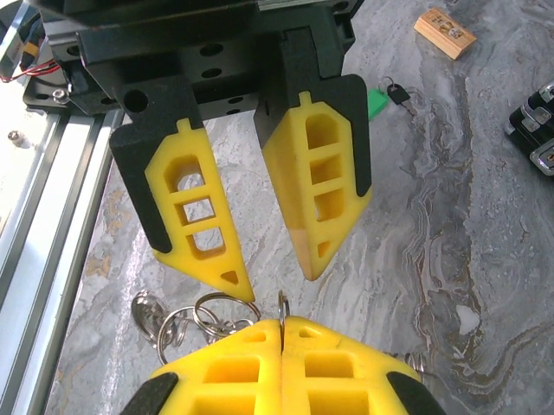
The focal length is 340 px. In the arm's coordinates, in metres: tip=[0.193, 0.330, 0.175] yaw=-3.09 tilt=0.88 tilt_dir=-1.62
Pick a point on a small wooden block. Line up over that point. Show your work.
Small wooden block: pixel (435, 25)
Spot straight below the gripper: (256, 352)
Gap right in the picture ≈ 0.189 m
Gap up in the picture ≈ 0.321 m
Picture right, in the arm's axes = (cos(yaw), sin(yaw)) = (cos(-3.09), sin(-3.09)) = (-0.999, -0.052)
Picture up, in the arm's axes = (-sin(yaw), cos(yaw)) = (0.052, -0.999)
Move = gap right × picture right + gap up × picture up = 0.189 × (-0.999, -0.052) + 0.321 × (0.052, -0.999) = (-0.172, -0.331) m
New position = tip + move = (0.193, 0.330) + (-0.172, -0.331) = (0.021, -0.001) m
Distance to move = √((-0.172)² + (-0.331)²) = 0.373 m
Lined up before moving (within 0.02 m)? 0.373 ≥ 0.02, so no
